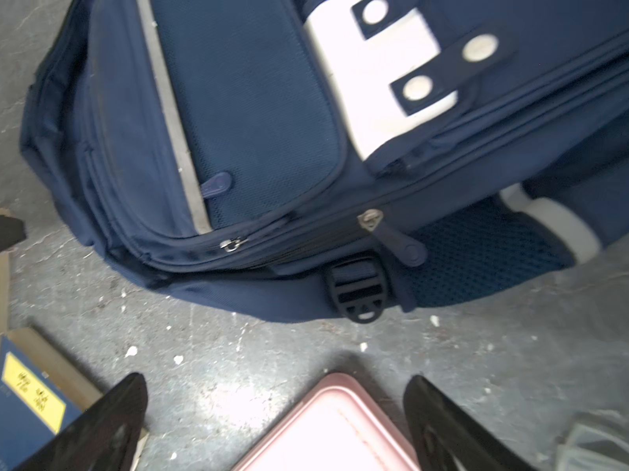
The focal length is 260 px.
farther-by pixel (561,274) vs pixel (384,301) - 30 mm
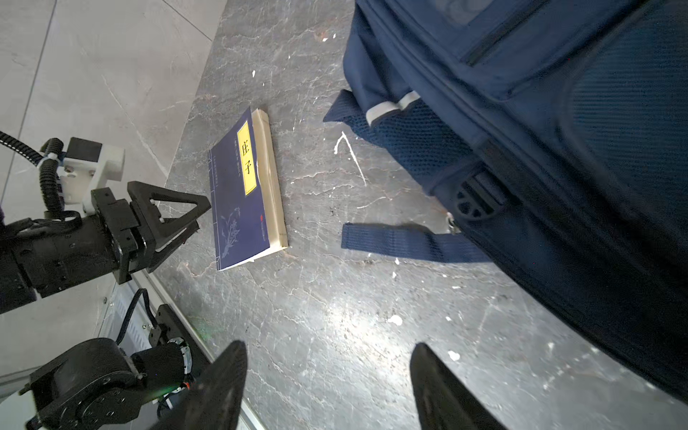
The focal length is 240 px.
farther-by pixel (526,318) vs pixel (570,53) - 39 mm
